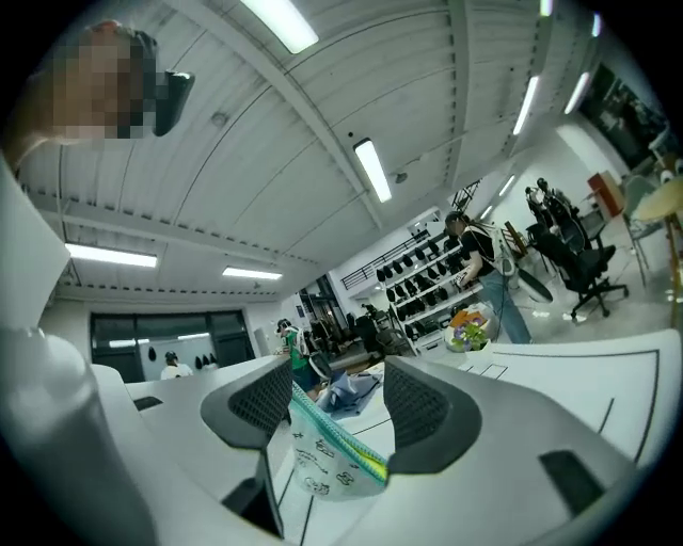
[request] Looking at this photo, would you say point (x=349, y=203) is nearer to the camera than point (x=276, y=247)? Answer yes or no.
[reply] Yes.
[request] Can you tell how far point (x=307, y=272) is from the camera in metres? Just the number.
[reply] 4.32
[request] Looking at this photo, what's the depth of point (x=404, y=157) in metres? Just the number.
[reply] 2.05
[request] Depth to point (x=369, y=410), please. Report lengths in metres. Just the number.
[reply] 0.68
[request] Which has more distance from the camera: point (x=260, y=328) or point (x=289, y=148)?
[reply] point (x=260, y=328)
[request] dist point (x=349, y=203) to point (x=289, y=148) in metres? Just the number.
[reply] 1.32
